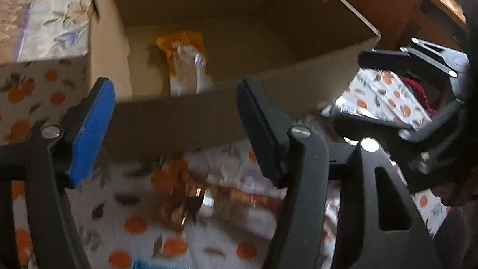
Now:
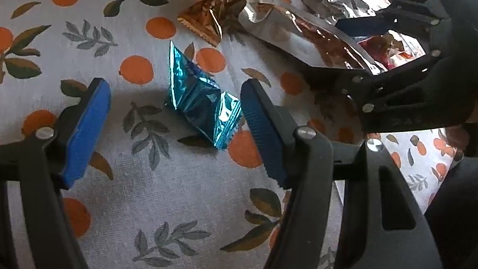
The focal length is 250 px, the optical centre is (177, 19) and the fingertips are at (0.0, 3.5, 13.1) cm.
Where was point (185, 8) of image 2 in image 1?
[155, 202]
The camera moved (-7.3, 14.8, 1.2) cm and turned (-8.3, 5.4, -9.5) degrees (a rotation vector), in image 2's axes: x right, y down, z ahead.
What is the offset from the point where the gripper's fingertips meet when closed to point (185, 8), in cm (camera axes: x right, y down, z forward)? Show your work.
In image 1: (155, 202)
Lens distortion: too large to triangulate
Depth ≈ 19.8 cm
Right of the camera = (x − centre x) × depth ÷ focal length = (185 − 177) × 19.8 ÷ 250 = 0.6 cm
Down from the camera = (y − centre y) × depth ÷ focal length = (8 − 19) × 19.8 ÷ 250 = -0.9 cm
Offset = (right, down, depth) − fingertips = (0.6, -0.9, 19.8) − (0.0, 3.5, 13.1) = (0.6, -4.4, 6.7) cm
Between the fingers? no
